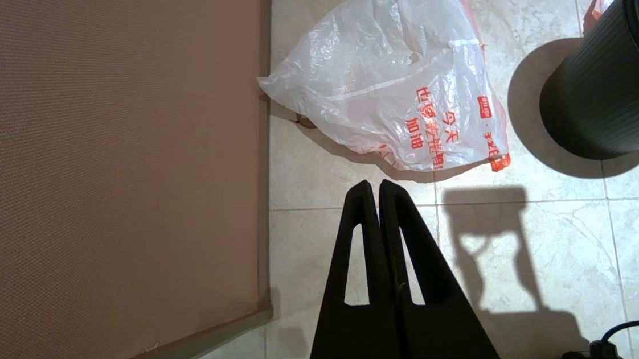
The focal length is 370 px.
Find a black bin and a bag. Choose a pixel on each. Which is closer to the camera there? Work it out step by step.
Black bin: pixel (624, 91), depth ≈ 47.6 cm
Bag: pixel (381, 74), depth ≈ 65.3 cm
Comparison: 47.6 < 65.3
Closer: black bin
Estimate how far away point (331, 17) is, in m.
0.672
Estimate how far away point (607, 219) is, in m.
0.654
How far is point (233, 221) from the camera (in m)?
0.520
